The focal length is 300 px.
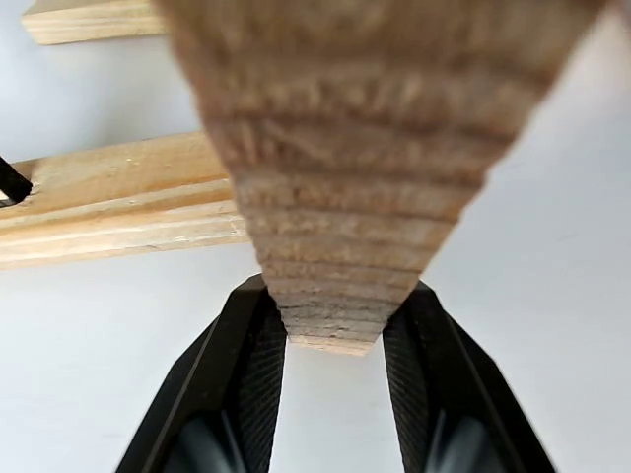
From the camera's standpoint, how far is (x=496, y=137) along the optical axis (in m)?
0.039

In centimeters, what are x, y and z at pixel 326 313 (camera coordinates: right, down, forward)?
(0.0, 1.4, 7.4)

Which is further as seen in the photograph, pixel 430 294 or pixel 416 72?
pixel 430 294

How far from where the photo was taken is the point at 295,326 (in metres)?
0.081

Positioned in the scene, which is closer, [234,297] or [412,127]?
[412,127]

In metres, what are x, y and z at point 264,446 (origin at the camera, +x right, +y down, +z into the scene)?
(-0.014, 0.043, 0.067)

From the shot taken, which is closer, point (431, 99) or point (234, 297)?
point (431, 99)

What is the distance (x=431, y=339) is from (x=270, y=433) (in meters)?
0.043

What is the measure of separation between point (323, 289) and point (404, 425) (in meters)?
0.034

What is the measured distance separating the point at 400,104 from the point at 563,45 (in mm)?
18

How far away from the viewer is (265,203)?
2.03 inches

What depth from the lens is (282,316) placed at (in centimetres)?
7.6

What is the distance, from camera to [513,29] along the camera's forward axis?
0.103 ft

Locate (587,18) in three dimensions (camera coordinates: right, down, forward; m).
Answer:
(0.028, -0.026, 0.031)

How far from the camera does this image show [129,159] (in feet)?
0.393

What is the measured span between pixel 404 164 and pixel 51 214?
0.138 meters

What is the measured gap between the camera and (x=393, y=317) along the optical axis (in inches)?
2.75

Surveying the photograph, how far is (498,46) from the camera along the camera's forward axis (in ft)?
0.106

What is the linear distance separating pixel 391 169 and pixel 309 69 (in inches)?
0.69

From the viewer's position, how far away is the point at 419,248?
0.055 m
